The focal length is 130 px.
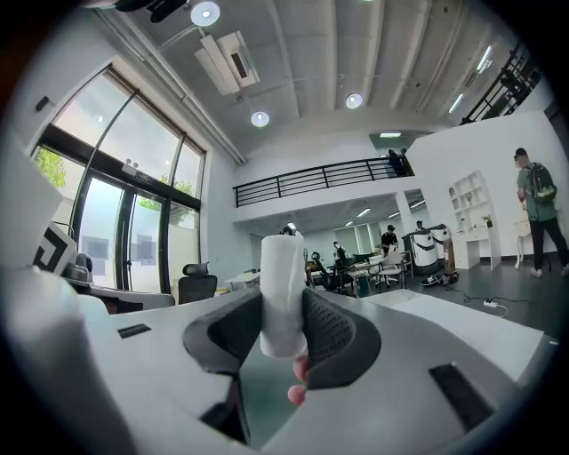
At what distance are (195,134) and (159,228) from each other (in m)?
2.605

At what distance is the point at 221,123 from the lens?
145.73 inches

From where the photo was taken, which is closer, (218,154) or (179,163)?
(179,163)

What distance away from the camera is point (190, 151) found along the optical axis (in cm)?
301.0

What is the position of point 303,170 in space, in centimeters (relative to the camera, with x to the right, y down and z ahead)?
(57.2, -172.9, 401.3)

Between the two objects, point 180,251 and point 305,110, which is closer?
point 180,251

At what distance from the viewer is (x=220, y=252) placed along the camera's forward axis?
127.95 inches

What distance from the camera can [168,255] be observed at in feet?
6.856

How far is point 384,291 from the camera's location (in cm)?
219.2

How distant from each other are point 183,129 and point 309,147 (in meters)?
3.788

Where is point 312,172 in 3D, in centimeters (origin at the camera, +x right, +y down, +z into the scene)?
(84.5, -163.6, 398.5)

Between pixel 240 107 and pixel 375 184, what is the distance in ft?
15.805

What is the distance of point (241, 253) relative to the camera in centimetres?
433.9

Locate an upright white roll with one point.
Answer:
(281, 292)

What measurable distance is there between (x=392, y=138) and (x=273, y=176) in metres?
5.687

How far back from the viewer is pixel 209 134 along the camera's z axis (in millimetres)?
3238

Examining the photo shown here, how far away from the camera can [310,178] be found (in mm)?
3971
